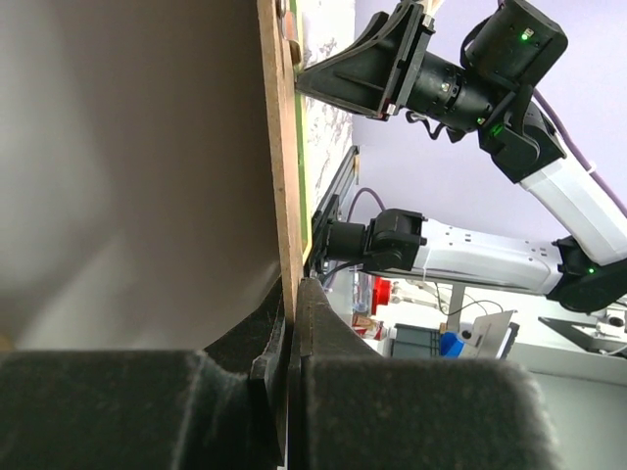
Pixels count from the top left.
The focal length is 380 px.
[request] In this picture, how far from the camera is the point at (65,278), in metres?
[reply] 0.15 metres.
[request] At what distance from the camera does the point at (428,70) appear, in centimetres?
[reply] 36 centimetres.
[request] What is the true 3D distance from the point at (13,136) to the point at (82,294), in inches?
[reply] 3 inches.
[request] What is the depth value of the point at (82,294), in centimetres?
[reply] 16 centimetres.
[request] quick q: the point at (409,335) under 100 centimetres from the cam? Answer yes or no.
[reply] No.
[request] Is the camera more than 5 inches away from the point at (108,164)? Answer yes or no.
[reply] Yes.
